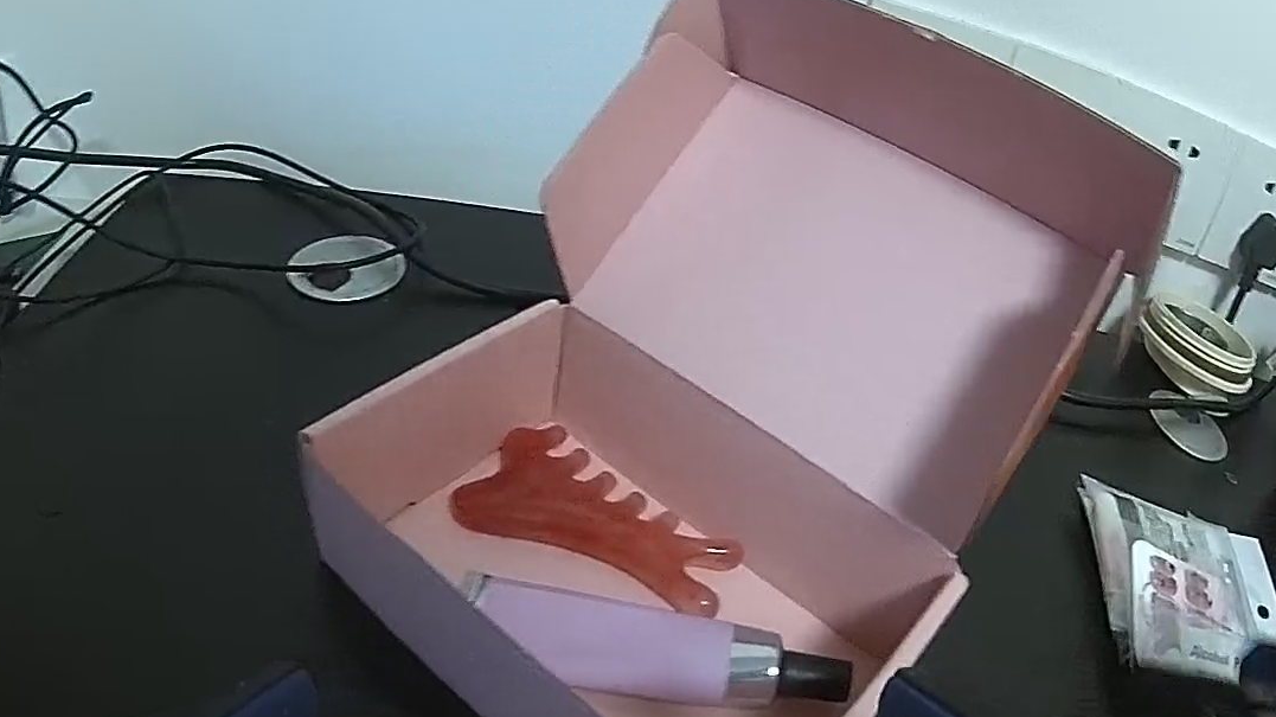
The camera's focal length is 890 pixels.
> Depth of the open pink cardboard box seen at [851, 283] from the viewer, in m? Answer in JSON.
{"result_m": 0.290}
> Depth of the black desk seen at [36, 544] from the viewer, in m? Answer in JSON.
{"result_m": 0.281}
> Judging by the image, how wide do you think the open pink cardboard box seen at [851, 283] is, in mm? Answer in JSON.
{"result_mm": 179}
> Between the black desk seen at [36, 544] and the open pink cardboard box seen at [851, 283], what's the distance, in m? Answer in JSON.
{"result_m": 0.309}
